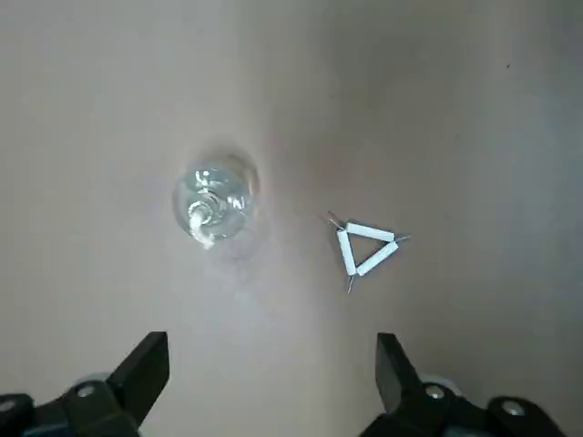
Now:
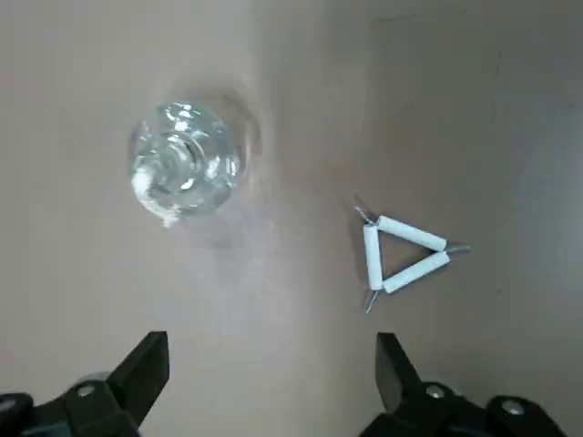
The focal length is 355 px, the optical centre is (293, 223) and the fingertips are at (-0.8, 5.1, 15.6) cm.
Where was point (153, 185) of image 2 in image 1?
[202, 222]
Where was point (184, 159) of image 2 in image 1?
[215, 203]
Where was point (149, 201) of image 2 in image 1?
[197, 234]
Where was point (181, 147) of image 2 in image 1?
[212, 195]
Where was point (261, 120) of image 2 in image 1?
[259, 169]
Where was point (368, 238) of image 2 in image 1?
[341, 240]
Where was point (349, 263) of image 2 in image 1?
[330, 259]
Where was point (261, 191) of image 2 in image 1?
[264, 218]
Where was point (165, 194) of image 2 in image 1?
[205, 228]
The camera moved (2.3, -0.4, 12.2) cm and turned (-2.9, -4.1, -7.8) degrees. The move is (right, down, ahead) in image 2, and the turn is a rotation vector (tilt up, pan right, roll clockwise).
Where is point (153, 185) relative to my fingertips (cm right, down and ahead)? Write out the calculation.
Same point in image 1: (202, 222)
Lens distortion: small
With the camera's turn undone = (202, 222) rotated by (2.9, 4.1, 7.8) degrees = (231, 194)
Parallax in x = 231 - 153 = 78 px
Pixels from centre = 231 - 293 = -62 px
Depth = (focal length * move right - pixels from centre * move ahead) / parallax = (355 * 2.3 - (-62) * 12.2) / 78 = (816.5 - (-756.4)) / 78 = 1572.9 / 78 = 20.2 cm
Right of the camera = (x - centre x) * depth / focal length = (153 - 293) * 20.2 / 355 = -8.0 cm
Down from the camera = (y - centre y) * depth / focal length = (185 - 223) * 20.2 / 355 = -2.2 cm
Offset = (right, down, depth) - fingertips = (-8.0, -2.2, 20.2) - (-0.8, 5.1, 15.6) = (-7.2, -7.3, 4.6) cm
Between the fingers? no
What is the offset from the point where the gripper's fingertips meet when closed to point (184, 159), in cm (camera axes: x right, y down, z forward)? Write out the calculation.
Same point in image 1: (215, 203)
Lens distortion: small
With the camera's turn undone = (215, 203) rotated by (2.9, 4.1, 7.8) degrees = (245, 177)
Parallax in x = 245 - 184 = 61 px
Pixels from centre = 245 - 293 = -48 px
Depth = (focal length * move right - pixels from centre * move ahead) / parallax = (355 * 2.3 - (-48) * 12.2) / 61 = (816.5 - (-585.6)) / 61 = 1402.1 / 61 = 23.0 cm
Right of the camera = (x - centre x) * depth / focal length = (184 - 293) * 23.0 / 355 = -7.1 cm
Down from the camera = (y - centre y) * depth / focal length = (159 - 223) * 23.0 / 355 = -4.1 cm
Offset = (right, down, depth) - fingertips = (-7.1, -4.1, 23.0) - (-0.8, 5.1, 15.6) = (-6.3, -9.2, 7.4) cm
Between the fingers? no
